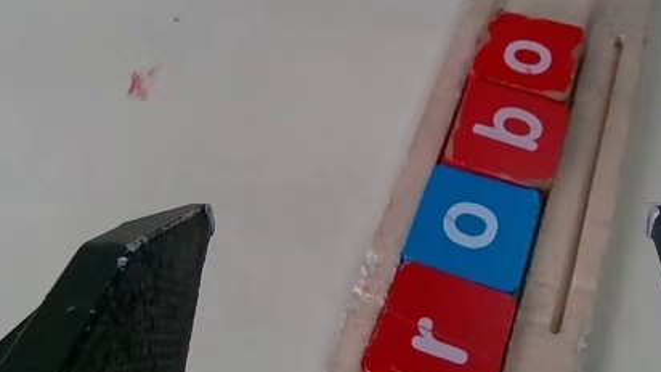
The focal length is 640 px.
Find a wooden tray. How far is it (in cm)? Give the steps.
Position in the image: (588, 209)
Opposite edges: (397, 174), (611, 228)
Apparent span = √((611 - 397)² + (228 - 174)²) = 221 px
Actual span ≈ 6.1 cm
Distance from the camera = focal length × actual span / apparent span = 640 × 6.1 / 221 = 17.7 cm
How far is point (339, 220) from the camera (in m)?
0.182
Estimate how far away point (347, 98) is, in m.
0.202
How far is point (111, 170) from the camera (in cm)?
19.0
